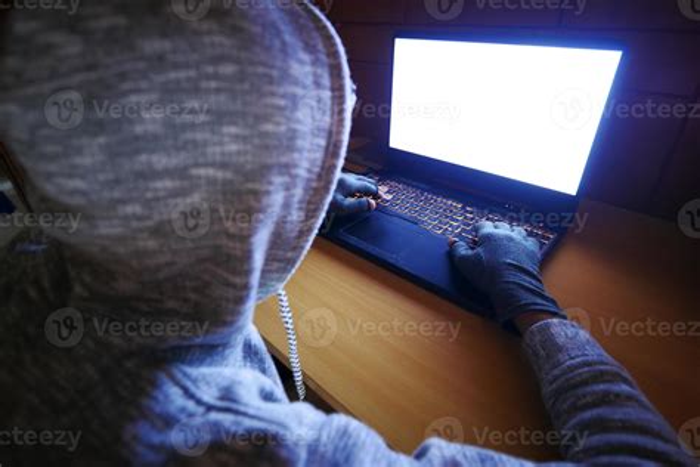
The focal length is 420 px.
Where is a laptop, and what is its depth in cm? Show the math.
Location: (480, 150)
Edge pixels: (374, 259), (584, 46)
Apparent size = sqrt((584 - 374)^2 + (259 - 46)^2) = 299 px
Physical size: about 43.1 cm
Depth = focal length * physical size / apparent size = 420 * 43.1 / 299 = 60.5 cm
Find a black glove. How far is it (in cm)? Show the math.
Location: (505, 271)
Edge pixels: (477, 225), (563, 318)
Apparent size = sqrt((563 - 477)^2 + (318 - 225)^2) = 127 px
Physical size: about 14.9 cm
Depth = focal length * physical size / apparent size = 420 * 14.9 / 127 = 49.3 cm
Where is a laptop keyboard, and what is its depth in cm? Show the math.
Location: (446, 213)
Edge pixels: (381, 195), (551, 240)
Apparent size = sqrt((551 - 381)^2 + (240 - 195)^2) = 176 px
Physical size: about 26.6 cm
Depth = focal length * physical size / apparent size = 420 * 26.6 / 176 = 63.5 cm
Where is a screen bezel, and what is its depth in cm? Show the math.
Location: (488, 179)
Edge pixels: (408, 176), (623, 67)
Apparent size = sqrt((623 - 408)^2 + (176 - 67)^2) = 241 px
Physical size: about 38.1 cm
Depth = focal length * physical size / apparent size = 420 * 38.1 / 241 = 66.4 cm
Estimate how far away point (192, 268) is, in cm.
30.7
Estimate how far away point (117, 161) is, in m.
0.28
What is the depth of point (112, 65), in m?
0.27
